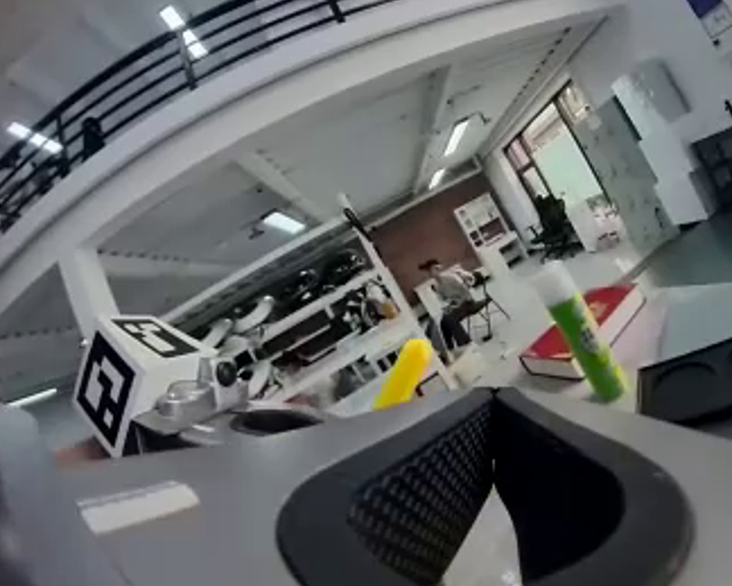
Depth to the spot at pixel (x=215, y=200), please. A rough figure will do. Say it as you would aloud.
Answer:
Twelve feet
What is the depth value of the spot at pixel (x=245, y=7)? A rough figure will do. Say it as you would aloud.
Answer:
Eight feet
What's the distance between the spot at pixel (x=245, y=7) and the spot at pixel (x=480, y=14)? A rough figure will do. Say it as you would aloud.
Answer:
Seven feet
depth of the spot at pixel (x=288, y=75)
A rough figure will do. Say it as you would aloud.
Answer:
Seven feet
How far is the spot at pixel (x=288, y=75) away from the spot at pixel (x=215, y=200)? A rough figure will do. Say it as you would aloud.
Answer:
Six feet
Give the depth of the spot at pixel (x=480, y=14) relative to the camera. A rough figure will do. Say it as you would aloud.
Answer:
Seven feet
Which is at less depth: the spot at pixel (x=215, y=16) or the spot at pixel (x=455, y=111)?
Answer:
The spot at pixel (x=215, y=16)
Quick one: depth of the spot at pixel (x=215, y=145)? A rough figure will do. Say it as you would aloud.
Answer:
Eight feet
